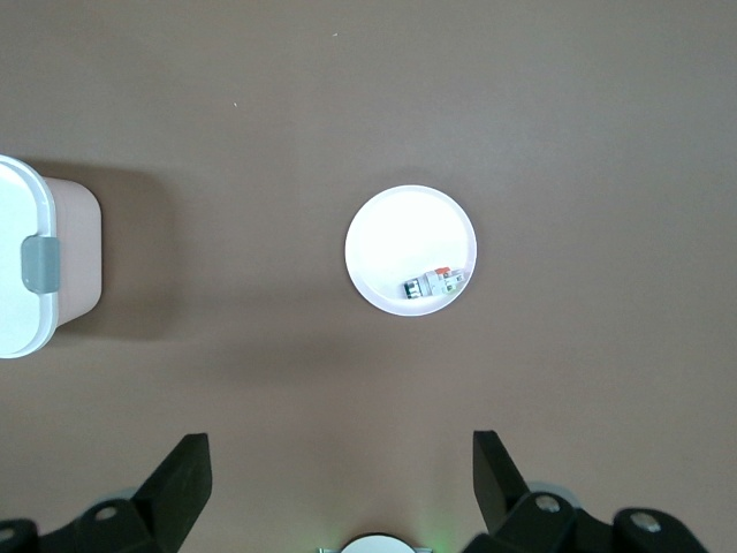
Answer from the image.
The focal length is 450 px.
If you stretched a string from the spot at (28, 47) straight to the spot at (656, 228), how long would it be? 91.8 centimetres
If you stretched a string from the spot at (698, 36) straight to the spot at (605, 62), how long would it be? 12.2 centimetres
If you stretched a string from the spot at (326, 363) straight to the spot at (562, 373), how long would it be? 35.6 centimetres
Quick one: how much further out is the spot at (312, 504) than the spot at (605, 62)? 12.0 centimetres
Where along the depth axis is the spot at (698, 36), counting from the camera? 58.6 centimetres
